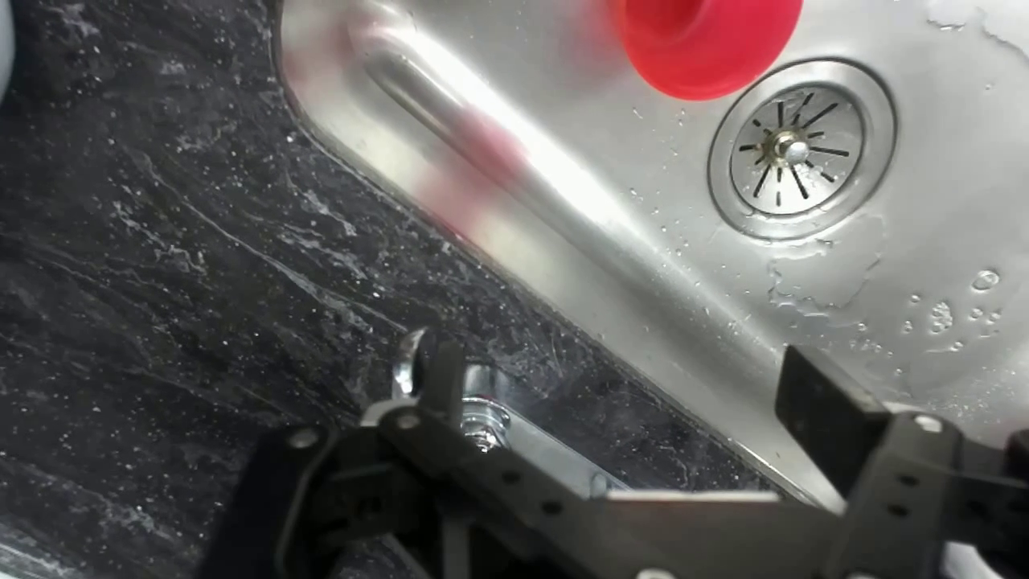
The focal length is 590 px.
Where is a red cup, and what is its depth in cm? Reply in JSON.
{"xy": [734, 37], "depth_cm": 26.6}
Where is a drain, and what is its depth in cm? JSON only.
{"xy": [801, 149], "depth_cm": 36.1}
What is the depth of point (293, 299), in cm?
25.1
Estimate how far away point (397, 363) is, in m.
0.267
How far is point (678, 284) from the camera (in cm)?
39.9
